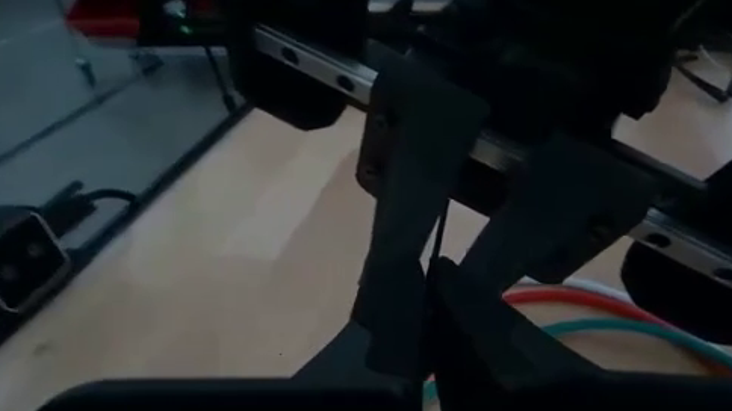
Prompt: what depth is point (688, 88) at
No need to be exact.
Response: It's roughly 38 cm from the lens.

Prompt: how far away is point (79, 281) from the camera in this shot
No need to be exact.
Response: Depth: 28 cm.

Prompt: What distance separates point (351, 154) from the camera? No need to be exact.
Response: Roughly 37 cm from the viewpoint.

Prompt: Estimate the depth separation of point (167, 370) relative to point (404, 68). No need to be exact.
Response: Around 11 cm deeper.

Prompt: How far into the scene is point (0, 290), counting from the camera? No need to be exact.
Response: 26 cm from the camera.

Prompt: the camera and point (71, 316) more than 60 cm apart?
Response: No.

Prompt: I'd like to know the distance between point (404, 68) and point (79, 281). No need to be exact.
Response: My estimate is 25 cm.

